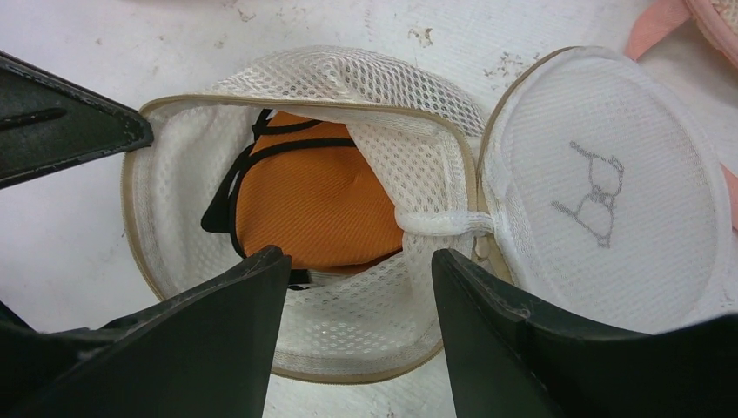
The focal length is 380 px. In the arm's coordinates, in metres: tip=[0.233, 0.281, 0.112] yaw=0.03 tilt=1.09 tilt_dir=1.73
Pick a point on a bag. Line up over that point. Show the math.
Bag: at (536, 196)
Spot straight below the gripper: (372, 259)
Offset right in the image: about 0.076 m
Offset up in the image: about 0.030 m
Image right, in the arm's axes = (cos(yaw), sin(yaw)) = (cos(0.03), sin(0.03)) = (1.000, 0.030)
Image up, in the arm's axes = (-sin(yaw), cos(yaw)) = (-0.030, 1.000)
Move = offset right * image right + offset up * image up = 0.076 * (1.000, 0.030) + 0.030 * (-0.030, 1.000) = (0.075, 0.032) m
Target = tip + move = (0.233, 0.281) + (0.075, 0.032) = (0.308, 0.313) m
Distance to move = sqrt(0.075^2 + 0.032^2) = 0.082 m
Already lined up (within 0.02 m)? 0.082 >= 0.02, so no
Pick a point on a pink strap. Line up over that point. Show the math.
Pink strap: at (649, 22)
Spot straight below the gripper: (372, 259)
Offset right in the image: about 0.156 m
Offset up in the image: about 0.139 m
Image right, in the arm's axes = (cos(yaw), sin(yaw)) = (cos(0.03), sin(0.03)) = (1.000, 0.030)
Image up, in the arm's axes = (-sin(yaw), cos(yaw)) = (-0.030, 1.000)
Move = offset right * image right + offset up * image up = 0.156 * (1.000, 0.030) + 0.139 * (-0.030, 1.000) = (0.152, 0.144) m
Target = tip + move = (0.233, 0.281) + (0.152, 0.144) = (0.385, 0.425) m
Distance to move = sqrt(0.152^2 + 0.144^2) = 0.209 m
Already lined up (within 0.02 m)? 0.209 >= 0.02, so no
